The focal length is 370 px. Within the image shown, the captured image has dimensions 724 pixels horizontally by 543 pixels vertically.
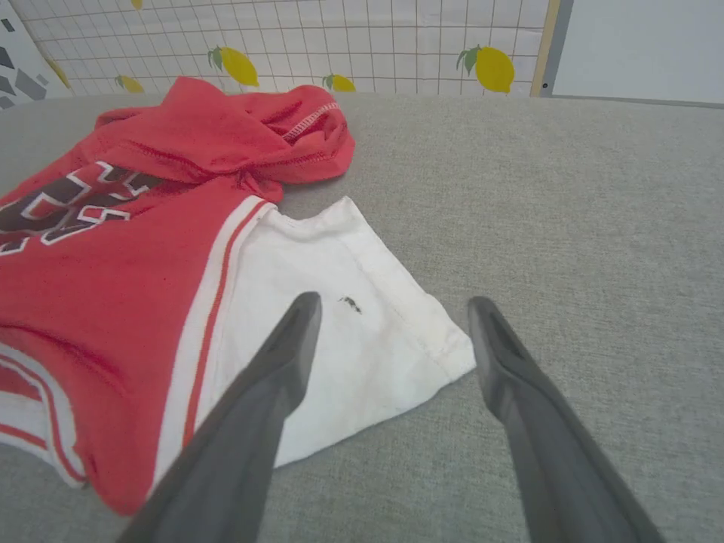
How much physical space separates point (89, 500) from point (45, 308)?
0.265 feet

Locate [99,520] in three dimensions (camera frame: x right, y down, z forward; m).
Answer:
(-0.098, 0.094, 0.140)

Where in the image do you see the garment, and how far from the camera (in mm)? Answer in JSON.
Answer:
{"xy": [87, 280], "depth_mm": 174}

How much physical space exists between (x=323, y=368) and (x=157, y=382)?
2.63 inches

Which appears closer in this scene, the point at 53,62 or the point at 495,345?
the point at 495,345

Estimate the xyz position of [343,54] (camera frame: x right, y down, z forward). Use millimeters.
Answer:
(-38, -469, 802)

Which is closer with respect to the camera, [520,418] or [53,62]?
[520,418]

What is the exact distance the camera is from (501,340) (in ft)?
0.29

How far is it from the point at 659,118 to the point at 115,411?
0.41 metres

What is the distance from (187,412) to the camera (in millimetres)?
149

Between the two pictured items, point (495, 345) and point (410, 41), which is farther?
point (410, 41)

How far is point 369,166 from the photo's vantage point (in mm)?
263

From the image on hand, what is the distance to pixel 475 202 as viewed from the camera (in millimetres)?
225

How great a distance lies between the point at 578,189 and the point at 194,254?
8.97 inches

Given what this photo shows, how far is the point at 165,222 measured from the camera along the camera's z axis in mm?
201

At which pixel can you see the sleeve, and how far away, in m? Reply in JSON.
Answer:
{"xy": [366, 316], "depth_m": 0.171}

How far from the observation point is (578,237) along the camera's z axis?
0.652ft

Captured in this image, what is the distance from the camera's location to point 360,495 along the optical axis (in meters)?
0.13

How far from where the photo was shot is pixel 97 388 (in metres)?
0.15
